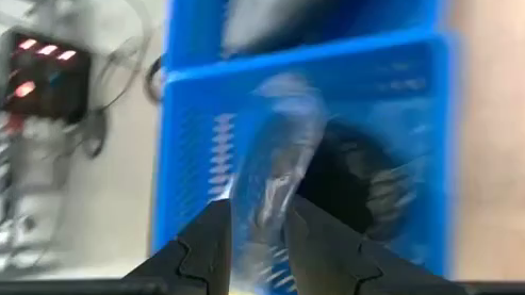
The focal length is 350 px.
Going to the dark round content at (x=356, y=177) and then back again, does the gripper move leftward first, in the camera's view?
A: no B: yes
A: no
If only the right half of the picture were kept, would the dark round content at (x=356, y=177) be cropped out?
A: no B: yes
A: no
